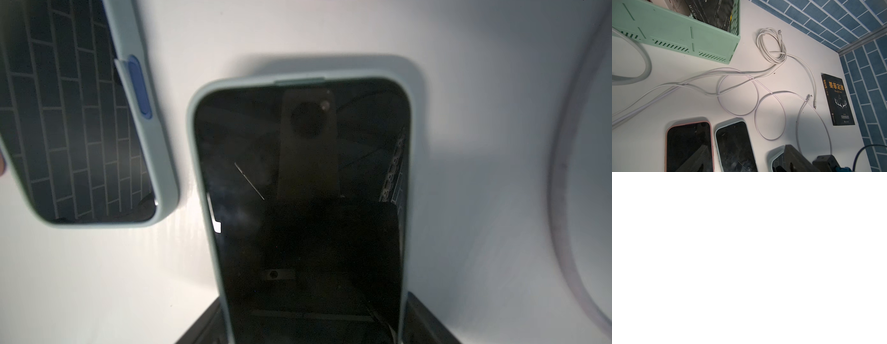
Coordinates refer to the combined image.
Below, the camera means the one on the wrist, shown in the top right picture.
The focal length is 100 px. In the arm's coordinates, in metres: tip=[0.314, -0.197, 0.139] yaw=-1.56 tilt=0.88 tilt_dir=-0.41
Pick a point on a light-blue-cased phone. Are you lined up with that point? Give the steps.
Light-blue-cased phone: at (735, 145)
Where the gripper would land if lowered straight down: (722, 132)
Error right in the picture ≈ 0.030 m
Error up in the picture ≈ -0.024 m
Picture right, in the arm's axes = (cos(yaw), sin(yaw)) = (cos(-1.56), sin(-1.56)) = (0.011, -1.000)
Picture up, in the arm's axes = (-sin(yaw), cos(yaw)) = (1.000, 0.011)
Move = error right × picture right + error up × picture up = 0.030 × (0.011, -1.000) + (-0.024) × (1.000, 0.011) = (-0.024, -0.030) m
Target = tip + move = (0.314, -0.197) + (-0.024, -0.030) = (0.290, -0.227) m
Length of the move = √((-0.024)² + (-0.030)²) = 0.038 m
Lined up (within 0.02 m)? 0.038 ≥ 0.02, so no
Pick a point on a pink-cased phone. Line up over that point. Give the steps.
Pink-cased phone: at (689, 147)
Where the gripper would land if lowered straight down: (722, 132)
Error right in the picture ≈ -0.056 m
Error up in the picture ≈ -0.020 m
Picture right, in the arm's axes = (cos(yaw), sin(yaw)) = (cos(-1.56), sin(-1.56)) = (0.011, -1.000)
Picture up, in the arm's axes = (-sin(yaw), cos(yaw)) = (1.000, 0.011)
Move = error right × picture right + error up × picture up = -0.056 × (0.011, -1.000) + (-0.020) × (1.000, 0.011) = (-0.021, 0.056) m
Target = tip + move = (0.314, -0.197) + (-0.021, 0.056) = (0.293, -0.141) m
Length of the move = √((-0.021)² + 0.056²) = 0.060 m
Lined up already (within 0.02 m)? 0.060 ≥ 0.02, so no
